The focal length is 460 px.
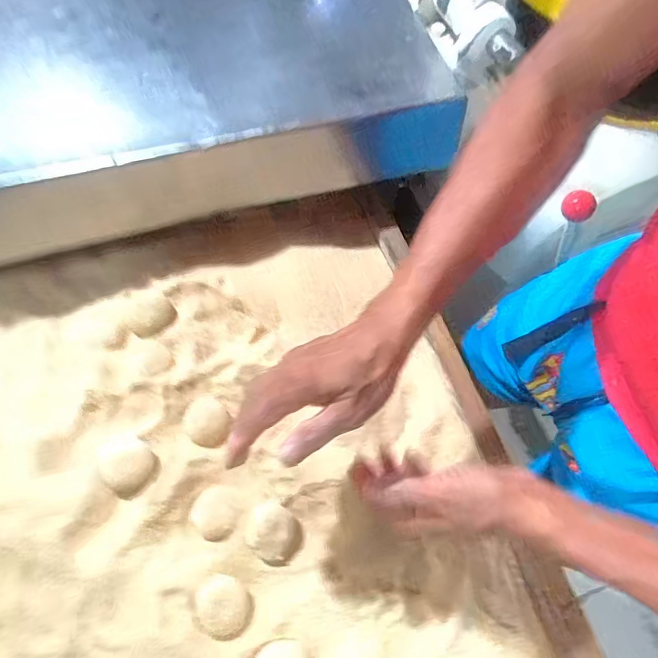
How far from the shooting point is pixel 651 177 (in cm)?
62.0

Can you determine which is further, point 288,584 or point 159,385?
point 159,385

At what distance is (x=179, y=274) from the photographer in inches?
22.34

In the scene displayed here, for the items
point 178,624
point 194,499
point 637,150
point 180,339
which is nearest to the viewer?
point 178,624

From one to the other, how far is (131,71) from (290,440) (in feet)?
1.55

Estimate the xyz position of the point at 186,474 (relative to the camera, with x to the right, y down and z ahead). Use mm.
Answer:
(-151, 153, 486)

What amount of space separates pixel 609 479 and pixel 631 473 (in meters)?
0.02

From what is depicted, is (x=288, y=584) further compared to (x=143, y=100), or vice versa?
(x=143, y=100)

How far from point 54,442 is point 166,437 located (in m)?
0.12

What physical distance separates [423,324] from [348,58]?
1.266ft

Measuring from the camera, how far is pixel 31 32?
22.35 inches

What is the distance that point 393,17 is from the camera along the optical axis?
1.963 ft

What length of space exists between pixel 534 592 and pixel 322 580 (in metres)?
0.21

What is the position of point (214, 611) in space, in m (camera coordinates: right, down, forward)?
(-0.110, 0.270, 0.440)

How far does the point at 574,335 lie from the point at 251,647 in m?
0.44

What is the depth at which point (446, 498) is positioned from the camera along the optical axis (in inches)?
13.37

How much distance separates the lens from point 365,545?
461mm

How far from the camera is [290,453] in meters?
0.33

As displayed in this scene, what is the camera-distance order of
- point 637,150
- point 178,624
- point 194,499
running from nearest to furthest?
point 178,624 → point 194,499 → point 637,150

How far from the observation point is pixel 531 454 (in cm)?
110.5

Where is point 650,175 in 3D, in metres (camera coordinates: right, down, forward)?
(0.433, -0.206, 0.619)

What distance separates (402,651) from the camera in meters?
0.44

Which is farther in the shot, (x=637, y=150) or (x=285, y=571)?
(x=637, y=150)
